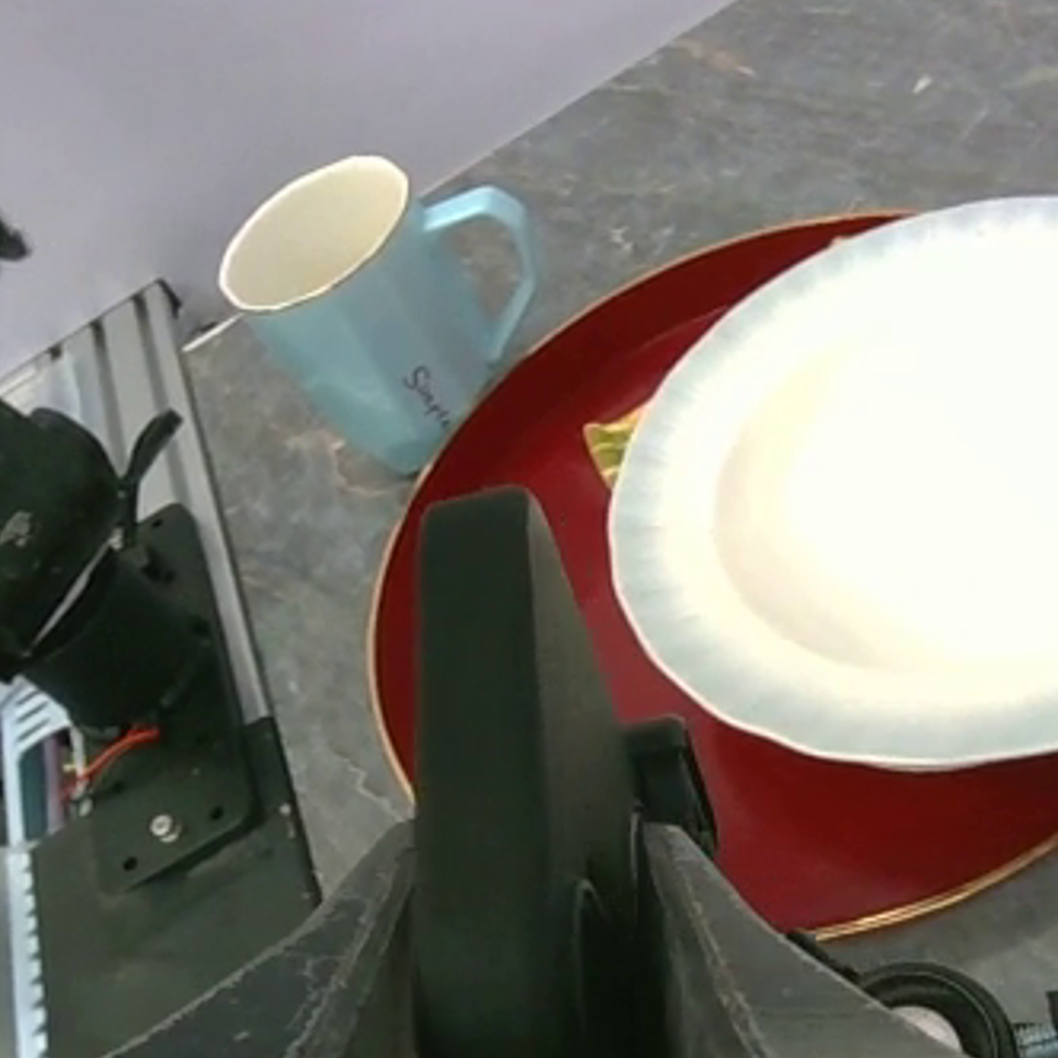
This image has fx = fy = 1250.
[request] How far off is the light blue mug located at [345, 278] from the white plate located at [995, 473]? Tell me briefly.
[reply] Close to 0.234 m.
[request] What width must the gripper clear to close on the light blue mug located at [345, 278]? Answer in a sentence.
[reply] I'd say 0.110 m.
[request] For the red plate located at [833, 846] and the light blue mug located at [345, 278], whose distance to the camera is larger? Answer in a sentence.
[reply] The light blue mug sits farther back.
